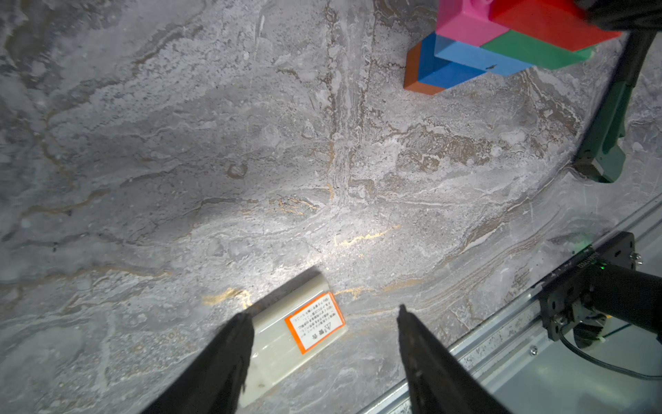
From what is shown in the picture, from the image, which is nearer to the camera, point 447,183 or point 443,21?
point 443,21

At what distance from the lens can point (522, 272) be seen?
0.943 ft

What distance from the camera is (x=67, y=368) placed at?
0.152m

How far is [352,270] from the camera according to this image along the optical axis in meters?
0.211

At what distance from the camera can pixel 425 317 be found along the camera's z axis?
245 millimetres

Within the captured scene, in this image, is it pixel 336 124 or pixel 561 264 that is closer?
pixel 336 124

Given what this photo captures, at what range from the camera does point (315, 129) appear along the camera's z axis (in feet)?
0.614

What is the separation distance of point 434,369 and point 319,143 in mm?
154

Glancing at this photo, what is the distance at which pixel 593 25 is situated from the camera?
103 millimetres

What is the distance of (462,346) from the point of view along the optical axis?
10.52 inches

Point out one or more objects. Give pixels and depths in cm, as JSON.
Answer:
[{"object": "narrow orange-and-blue stem", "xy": [440, 67], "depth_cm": 16.8}, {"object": "flat beige box", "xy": [276, 343], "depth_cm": 17.7}]

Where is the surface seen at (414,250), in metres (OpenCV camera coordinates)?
(0.088, 0.051, 0.231)

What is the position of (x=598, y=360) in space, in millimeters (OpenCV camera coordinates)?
(365, 207, 311)

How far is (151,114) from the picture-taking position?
0.499 ft

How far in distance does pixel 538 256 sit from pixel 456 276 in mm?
135

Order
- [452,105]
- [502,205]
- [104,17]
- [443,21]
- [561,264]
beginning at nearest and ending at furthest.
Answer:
[443,21] → [104,17] → [452,105] → [502,205] → [561,264]

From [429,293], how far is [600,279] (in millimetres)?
261

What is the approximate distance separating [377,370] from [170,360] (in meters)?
0.184
